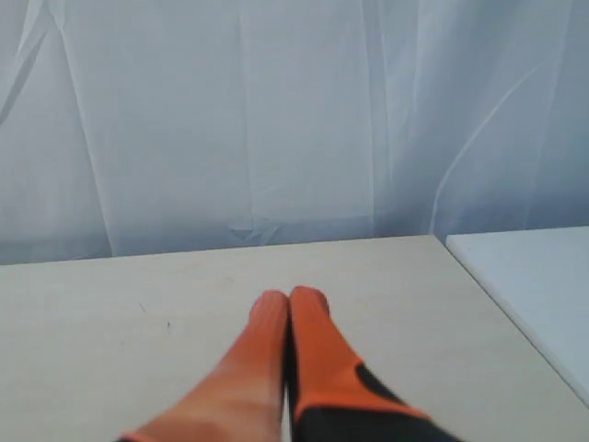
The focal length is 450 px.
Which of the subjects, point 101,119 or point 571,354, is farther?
point 101,119

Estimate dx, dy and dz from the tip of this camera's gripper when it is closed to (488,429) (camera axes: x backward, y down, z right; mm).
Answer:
(-329, 192, 192)

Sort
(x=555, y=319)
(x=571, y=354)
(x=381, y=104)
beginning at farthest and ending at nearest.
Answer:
(x=381, y=104) > (x=555, y=319) > (x=571, y=354)

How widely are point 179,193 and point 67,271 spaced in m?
0.204

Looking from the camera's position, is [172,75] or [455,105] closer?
[172,75]

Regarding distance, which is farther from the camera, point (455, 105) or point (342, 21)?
point (455, 105)

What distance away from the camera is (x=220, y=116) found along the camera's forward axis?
0.714 metres

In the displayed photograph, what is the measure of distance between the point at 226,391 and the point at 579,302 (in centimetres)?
68.1

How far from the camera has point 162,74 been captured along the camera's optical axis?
67.6cm

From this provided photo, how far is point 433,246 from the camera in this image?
76.4 centimetres

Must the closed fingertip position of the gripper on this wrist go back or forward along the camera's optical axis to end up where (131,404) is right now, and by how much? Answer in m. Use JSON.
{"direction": "forward", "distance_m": 0.357}

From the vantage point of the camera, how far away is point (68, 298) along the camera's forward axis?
638 mm

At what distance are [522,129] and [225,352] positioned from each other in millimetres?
612

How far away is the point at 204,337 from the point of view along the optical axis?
568 mm

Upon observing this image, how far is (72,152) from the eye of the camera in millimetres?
714

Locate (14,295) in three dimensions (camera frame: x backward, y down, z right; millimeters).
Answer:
(-646, 132, -393)

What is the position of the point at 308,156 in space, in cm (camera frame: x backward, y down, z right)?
(-76.0, -7.6, 2.6)

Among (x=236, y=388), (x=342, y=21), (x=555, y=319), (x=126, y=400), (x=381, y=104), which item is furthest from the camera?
(x=381, y=104)

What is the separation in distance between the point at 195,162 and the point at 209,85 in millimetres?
128

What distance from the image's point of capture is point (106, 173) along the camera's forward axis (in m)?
0.735

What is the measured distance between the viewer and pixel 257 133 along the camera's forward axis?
28.87 inches

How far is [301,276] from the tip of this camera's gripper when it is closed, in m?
0.570

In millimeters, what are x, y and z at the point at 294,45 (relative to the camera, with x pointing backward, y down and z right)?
(-680, -233, 1)

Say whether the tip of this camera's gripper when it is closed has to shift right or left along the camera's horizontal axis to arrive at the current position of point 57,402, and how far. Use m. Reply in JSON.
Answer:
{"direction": "left", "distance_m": 0.246}

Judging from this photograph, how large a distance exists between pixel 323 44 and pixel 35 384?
22.64 inches

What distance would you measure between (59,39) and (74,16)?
0.040 m

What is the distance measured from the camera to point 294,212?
2.639 ft
